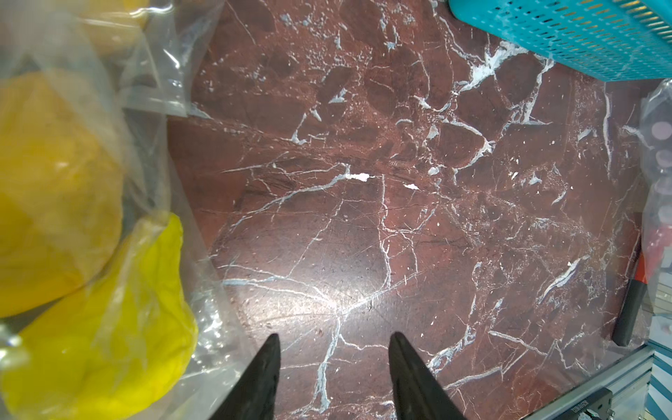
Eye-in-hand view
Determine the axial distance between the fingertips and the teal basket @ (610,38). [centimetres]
17.1

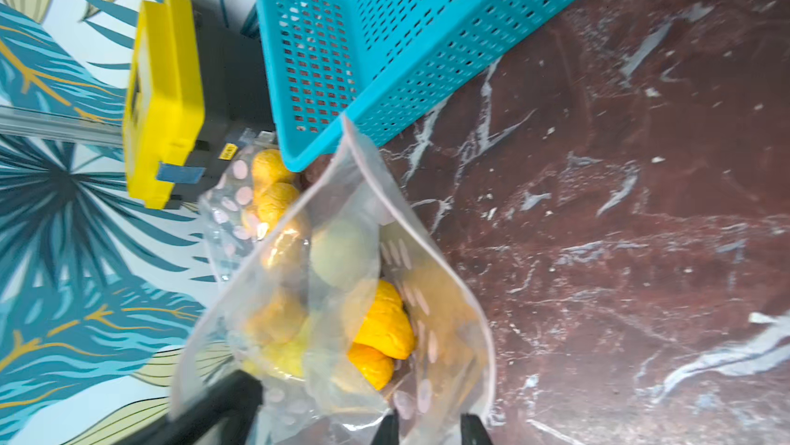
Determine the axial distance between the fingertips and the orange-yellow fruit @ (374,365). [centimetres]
20.2

